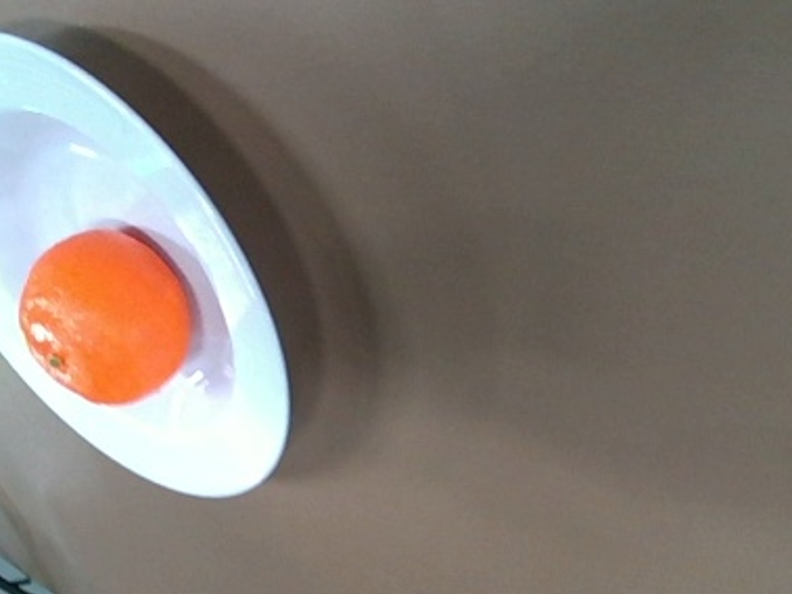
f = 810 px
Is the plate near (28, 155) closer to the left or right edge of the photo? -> left
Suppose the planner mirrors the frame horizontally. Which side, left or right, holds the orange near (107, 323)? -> right
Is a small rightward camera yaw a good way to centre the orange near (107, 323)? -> no
